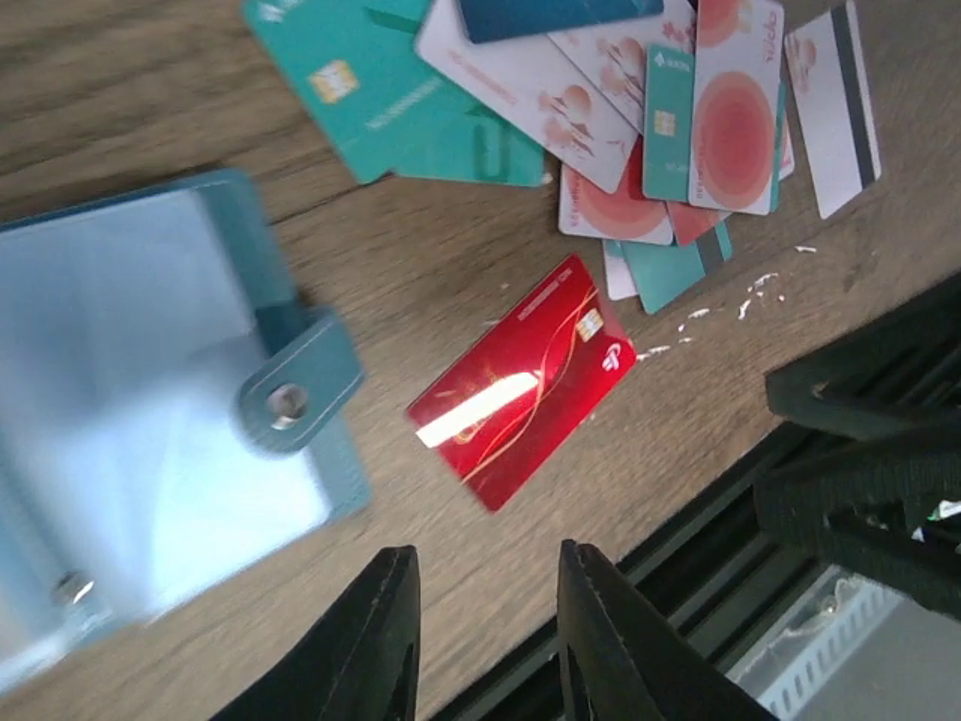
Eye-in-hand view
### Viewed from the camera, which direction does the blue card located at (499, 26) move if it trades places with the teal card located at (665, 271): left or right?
Right.

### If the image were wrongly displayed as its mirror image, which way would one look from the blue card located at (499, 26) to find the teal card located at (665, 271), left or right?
Left.

